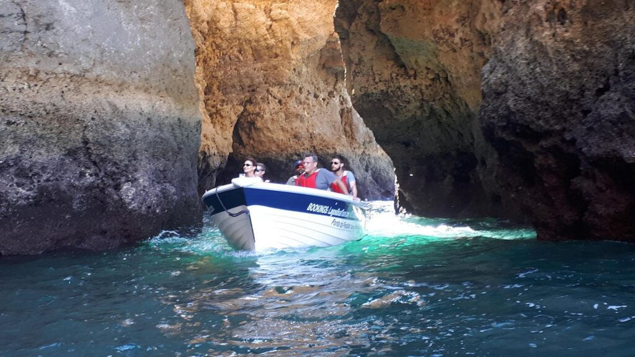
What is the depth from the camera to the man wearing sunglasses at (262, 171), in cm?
1088.3
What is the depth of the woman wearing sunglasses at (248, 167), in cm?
1026.6
